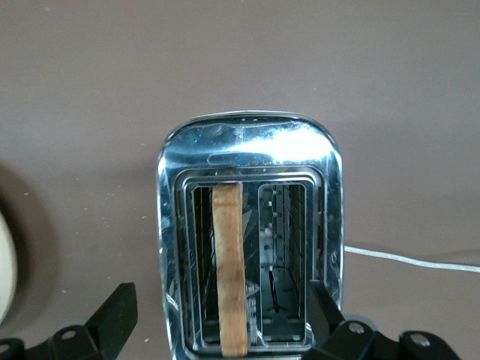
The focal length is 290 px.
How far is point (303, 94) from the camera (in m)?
0.390
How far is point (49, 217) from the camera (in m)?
0.422
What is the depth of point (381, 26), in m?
0.377
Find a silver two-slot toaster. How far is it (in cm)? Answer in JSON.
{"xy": [282, 157], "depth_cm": 22.1}
